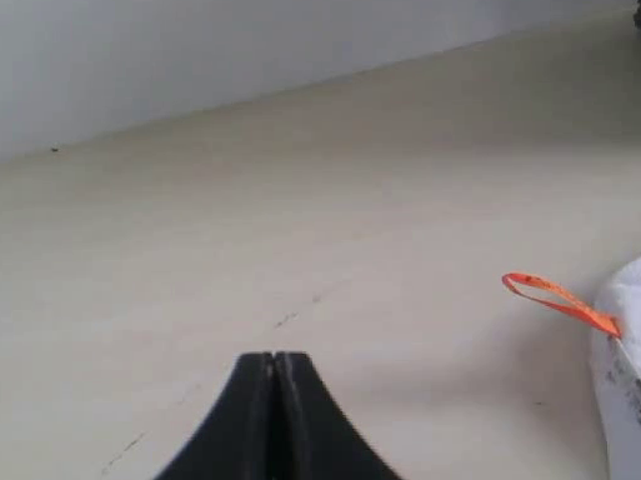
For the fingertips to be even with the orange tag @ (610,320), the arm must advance 7 in.
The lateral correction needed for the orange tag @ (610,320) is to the right.
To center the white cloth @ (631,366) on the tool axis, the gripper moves 7 in right and 3 in down.
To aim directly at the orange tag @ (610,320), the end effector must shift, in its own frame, down.
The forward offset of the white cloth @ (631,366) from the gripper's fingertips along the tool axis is 6 in.
